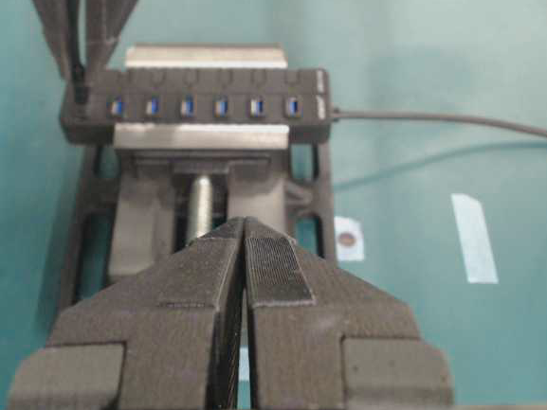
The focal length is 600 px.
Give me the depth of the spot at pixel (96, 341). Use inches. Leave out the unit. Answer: 2.4
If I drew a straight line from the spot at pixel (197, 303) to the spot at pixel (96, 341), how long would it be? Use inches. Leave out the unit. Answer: 0.5
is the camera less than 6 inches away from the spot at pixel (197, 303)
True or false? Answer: True
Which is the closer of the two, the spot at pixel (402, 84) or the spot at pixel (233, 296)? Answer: spot at pixel (233, 296)
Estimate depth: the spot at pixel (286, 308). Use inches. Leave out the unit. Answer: 2.6
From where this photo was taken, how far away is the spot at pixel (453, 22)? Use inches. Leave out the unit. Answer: 17.9
